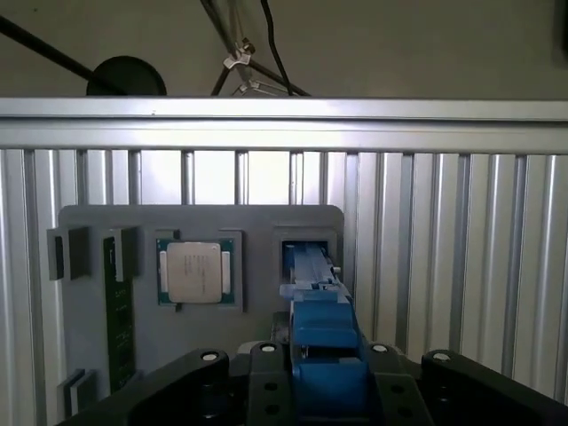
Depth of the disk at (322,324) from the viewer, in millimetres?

113 mm

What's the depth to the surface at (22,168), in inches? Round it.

10 in

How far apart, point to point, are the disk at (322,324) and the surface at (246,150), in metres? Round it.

0.17 m

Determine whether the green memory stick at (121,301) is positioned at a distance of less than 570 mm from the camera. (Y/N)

Y

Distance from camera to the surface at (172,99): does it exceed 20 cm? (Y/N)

Y

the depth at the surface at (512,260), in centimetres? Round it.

26 cm

